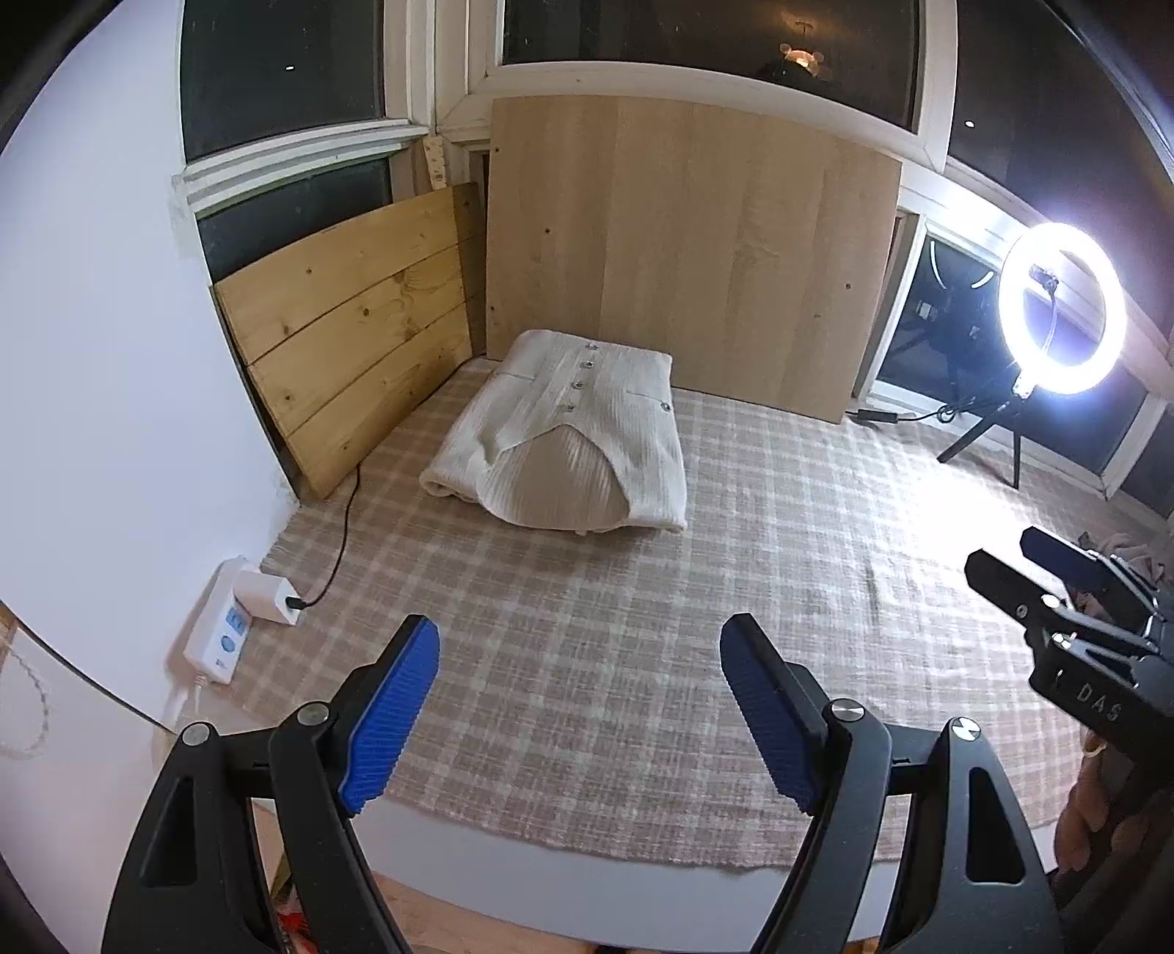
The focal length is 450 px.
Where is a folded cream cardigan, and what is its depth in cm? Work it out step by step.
Position in the image: (572, 433)
Edges: (460, 413), (683, 457)
Apparent span = sqrt((683 - 460)^2 + (457 - 413)^2) = 227 px
Real span ≈ 23.9 cm
Distance = focal length * real span / apparent span = 450 * 23.9 / 227 = 47.4 cm
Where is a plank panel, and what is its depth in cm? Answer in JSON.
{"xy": [352, 331], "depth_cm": 44.3}
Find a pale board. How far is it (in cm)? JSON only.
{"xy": [690, 250], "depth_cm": 52.9}
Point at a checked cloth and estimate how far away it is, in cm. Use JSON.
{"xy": [624, 660], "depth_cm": 34.6}
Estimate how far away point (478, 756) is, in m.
0.286
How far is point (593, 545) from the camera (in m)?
0.427
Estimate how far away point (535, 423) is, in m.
0.468
